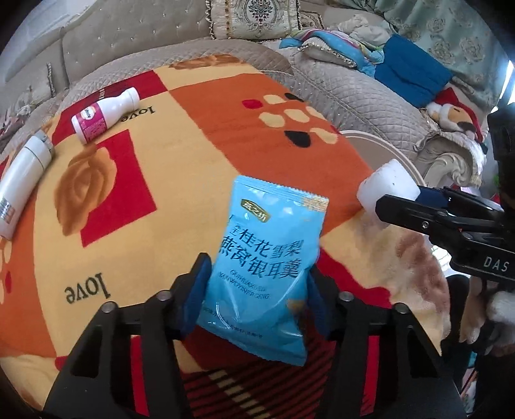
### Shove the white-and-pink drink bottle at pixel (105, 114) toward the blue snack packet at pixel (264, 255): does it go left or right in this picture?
Right

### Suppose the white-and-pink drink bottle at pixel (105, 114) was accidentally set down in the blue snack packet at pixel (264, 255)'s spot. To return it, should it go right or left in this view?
Left

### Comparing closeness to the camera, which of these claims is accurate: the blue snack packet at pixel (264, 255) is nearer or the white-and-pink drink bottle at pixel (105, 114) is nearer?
The blue snack packet is nearer

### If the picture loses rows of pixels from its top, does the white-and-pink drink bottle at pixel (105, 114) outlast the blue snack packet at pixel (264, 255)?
No

